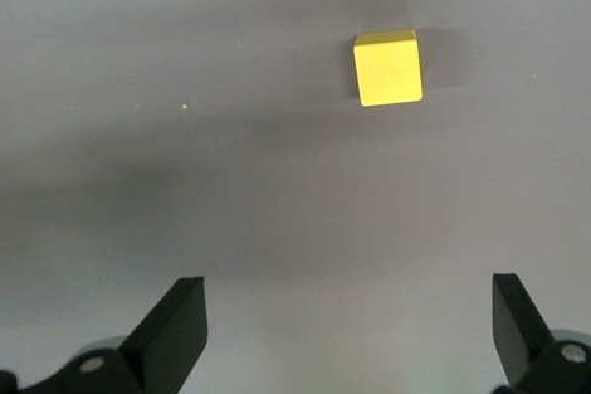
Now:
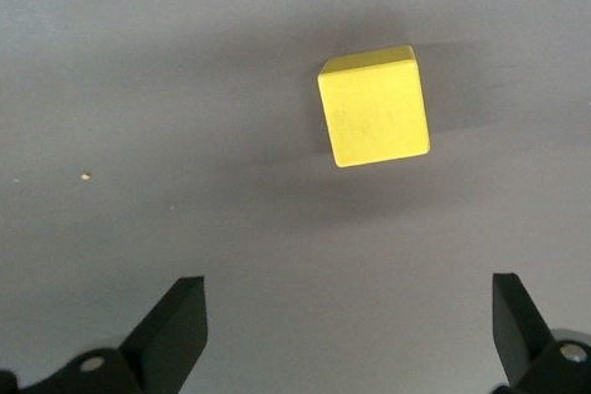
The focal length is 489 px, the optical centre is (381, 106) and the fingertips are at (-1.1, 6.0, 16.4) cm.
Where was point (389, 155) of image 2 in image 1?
[396, 100]
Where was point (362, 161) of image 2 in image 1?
[379, 103]
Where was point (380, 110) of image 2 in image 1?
[391, 71]
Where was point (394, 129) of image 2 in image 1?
[400, 83]
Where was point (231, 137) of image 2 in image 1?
[289, 83]
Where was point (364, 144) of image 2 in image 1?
[380, 92]
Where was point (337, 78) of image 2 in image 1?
[365, 49]
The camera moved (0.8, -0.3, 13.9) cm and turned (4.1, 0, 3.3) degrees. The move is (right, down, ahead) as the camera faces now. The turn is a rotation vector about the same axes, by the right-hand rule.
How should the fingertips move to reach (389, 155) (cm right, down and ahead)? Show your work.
In image 1: (396, 100)
Lens distortion: small
With the camera's turn undone = (396, 100) rotated by (-4.1, 0, -3.3) degrees = (397, 134)
Disparity in y = 134 - 155 = -21 px
Pixels from centre = 134 - 106 = 28 px
Depth = (focal length * move down - pixels from centre * move ahead) / disparity = (489 * (-0.3) - 28 * 13.9) / (-21) = (-146.7 - 389.2) / (-21) = -535.9 / (-21) = 25.5 cm
Right of the camera = (x - centre x) * depth / focal length = (389 - 381) * 25.5 / 489 = 0.4 cm
Down from the camera = (y - centre y) * depth / focal length = (155 - 106) * 25.5 / 489 = 2.6 cm
From the fingertips = (right, down, depth) - fingertips = (0.4, 2.6, 25.5) - (-1.1, 6.0, 16.4) = (1.5, -3.4, 9.1) cm
Between the fingers? no
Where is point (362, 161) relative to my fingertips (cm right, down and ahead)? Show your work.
In image 1: (379, 103)
Lens distortion: small
With the camera's turn undone = (379, 103) rotated by (-4.1, 0, -3.3) degrees = (380, 138)
Disparity in y = 138 - 161 = -23 px
Pixels from centre = 138 - 106 = 32 px
Depth = (focal length * move down - pixels from centre * move ahead) / disparity = (489 * (-0.3) - 32 * 13.9) / (-23) = (-146.7 - 444.8) / (-23) = -591.5 / (-23) = 25.7 cm
Right of the camera = (x - centre x) * depth / focal length = (362 - 381) * 25.7 / 489 = -1.0 cm
Down from the camera = (y - centre y) * depth / focal length = (161 - 106) * 25.7 / 489 = 2.9 cm
From the fingertips = (right, down, depth) - fingertips = (-1.0, 2.9, 25.7) - (-1.1, 6.0, 16.4) = (0.1, -3.1, 9.3) cm
Between the fingers? no
